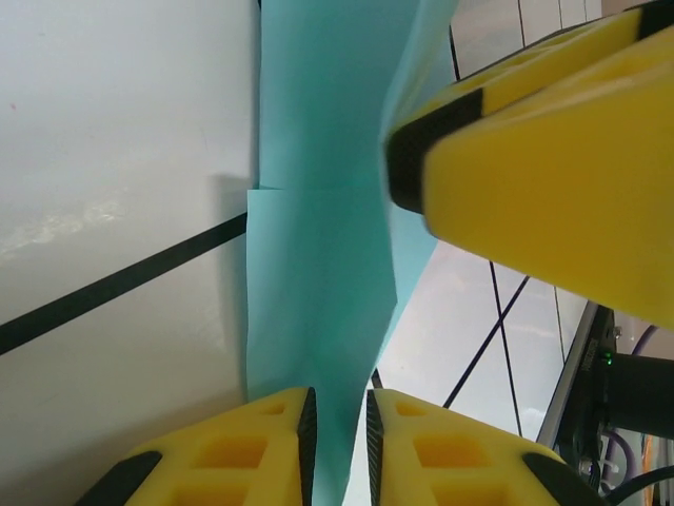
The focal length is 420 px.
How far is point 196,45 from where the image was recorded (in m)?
0.083

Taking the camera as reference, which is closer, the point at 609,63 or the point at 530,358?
the point at 609,63

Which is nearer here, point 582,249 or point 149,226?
point 582,249

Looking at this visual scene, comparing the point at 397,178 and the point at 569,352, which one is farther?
the point at 569,352

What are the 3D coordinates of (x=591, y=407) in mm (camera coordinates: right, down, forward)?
(206, 122, 331)

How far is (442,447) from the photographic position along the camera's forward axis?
7.1 cm

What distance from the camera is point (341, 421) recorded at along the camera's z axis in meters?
0.099

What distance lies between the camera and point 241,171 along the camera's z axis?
91 millimetres

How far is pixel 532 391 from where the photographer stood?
24.9cm

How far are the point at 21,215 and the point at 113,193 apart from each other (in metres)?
0.014

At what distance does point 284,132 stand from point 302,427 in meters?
0.064

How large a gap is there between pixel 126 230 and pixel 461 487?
67mm

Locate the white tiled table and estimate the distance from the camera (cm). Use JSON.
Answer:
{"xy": [116, 127], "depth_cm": 7.2}

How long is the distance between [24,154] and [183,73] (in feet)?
0.108

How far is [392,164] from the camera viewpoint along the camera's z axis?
0.082 m

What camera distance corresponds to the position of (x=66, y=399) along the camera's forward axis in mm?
66

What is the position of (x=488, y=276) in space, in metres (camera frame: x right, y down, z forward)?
(0.072, 0.010, 0.196)

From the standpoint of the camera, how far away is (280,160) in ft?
0.319
